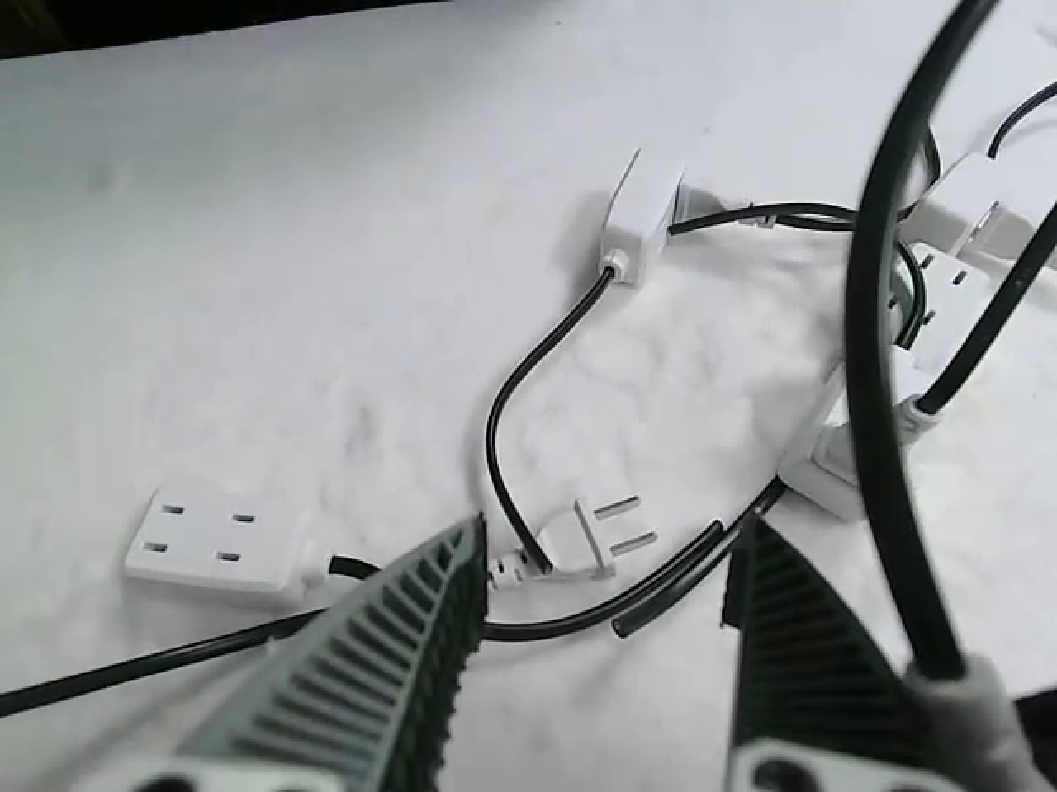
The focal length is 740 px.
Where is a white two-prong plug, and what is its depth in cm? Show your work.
Pixel: (585, 540)
Edges: (567, 511), (575, 580)
Span in the image = sqrt((575 - 567)**2 + (580 - 511)**2) = 69 px
Actual span ~ 2.1 cm
Depth = focal length * actual span / span in the image = 740 * 2.1 / 69 = 22.5 cm
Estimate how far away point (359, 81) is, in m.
0.38
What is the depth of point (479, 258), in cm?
30.6
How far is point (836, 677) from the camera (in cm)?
8.7
